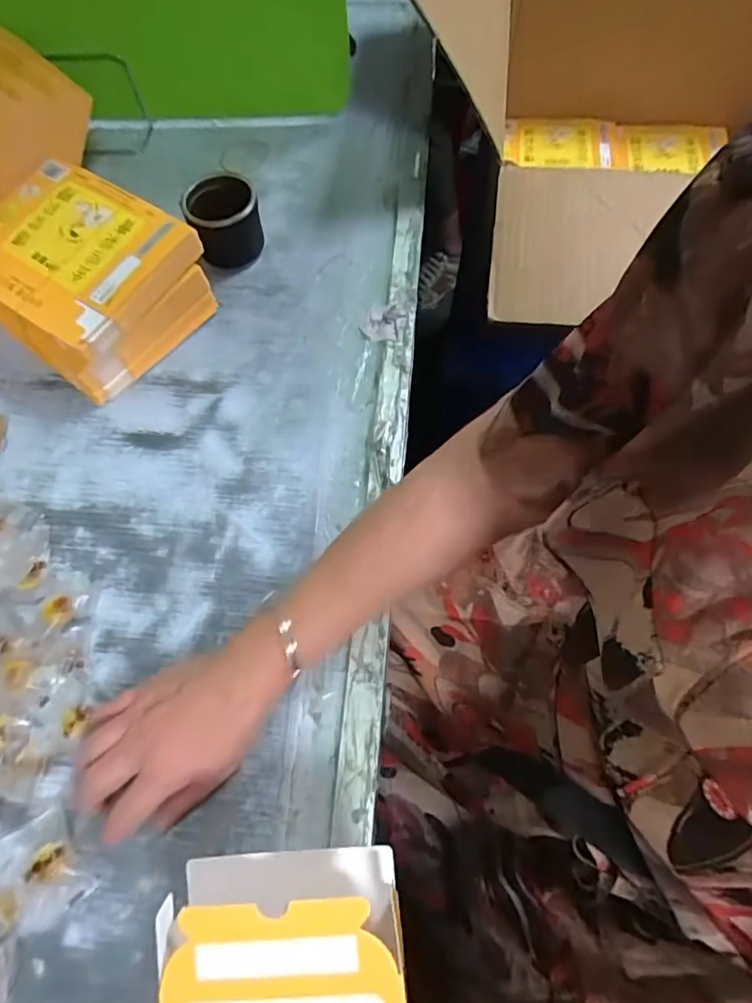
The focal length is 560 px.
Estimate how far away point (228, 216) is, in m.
0.481
